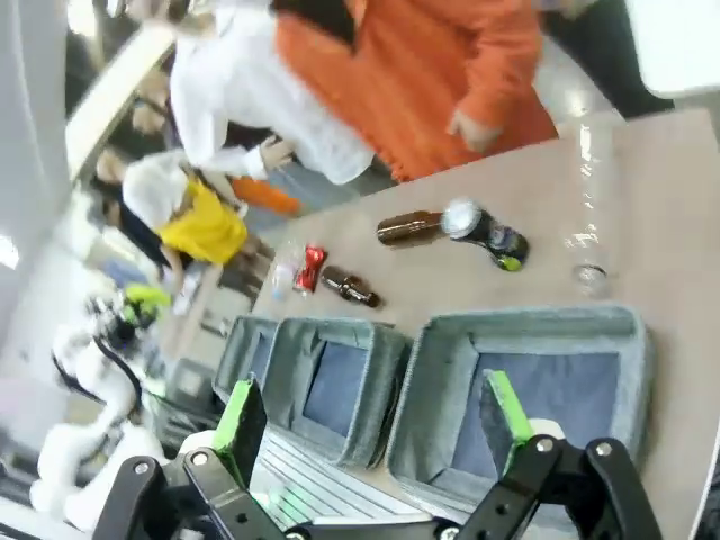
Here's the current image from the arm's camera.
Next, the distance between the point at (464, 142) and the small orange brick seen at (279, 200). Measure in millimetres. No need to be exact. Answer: Not in frame
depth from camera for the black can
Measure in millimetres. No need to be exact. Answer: 503 mm
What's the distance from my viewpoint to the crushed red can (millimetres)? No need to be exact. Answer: 999 mm
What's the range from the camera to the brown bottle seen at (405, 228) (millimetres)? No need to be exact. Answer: 738 mm
